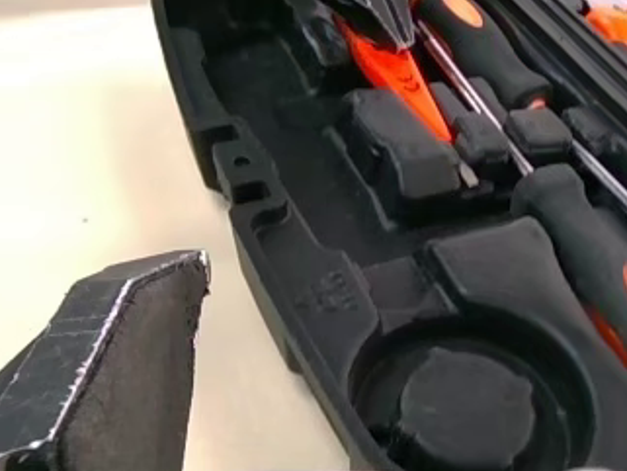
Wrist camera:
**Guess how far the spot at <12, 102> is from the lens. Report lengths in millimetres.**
292 mm

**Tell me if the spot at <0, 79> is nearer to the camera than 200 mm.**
No

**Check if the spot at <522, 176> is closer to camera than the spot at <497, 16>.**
Yes

